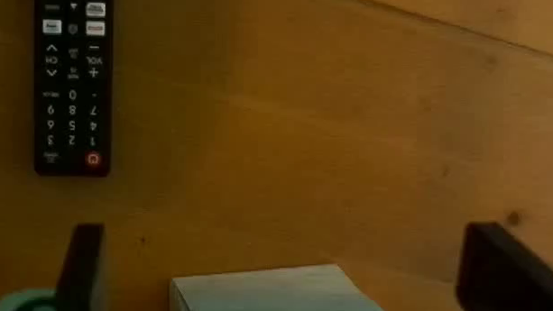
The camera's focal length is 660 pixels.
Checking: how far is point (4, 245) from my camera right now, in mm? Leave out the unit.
387
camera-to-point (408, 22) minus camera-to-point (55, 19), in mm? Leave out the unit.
63
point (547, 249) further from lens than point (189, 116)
yep
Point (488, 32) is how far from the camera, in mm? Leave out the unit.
443
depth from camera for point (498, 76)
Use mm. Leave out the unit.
449
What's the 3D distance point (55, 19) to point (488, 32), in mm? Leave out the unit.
266
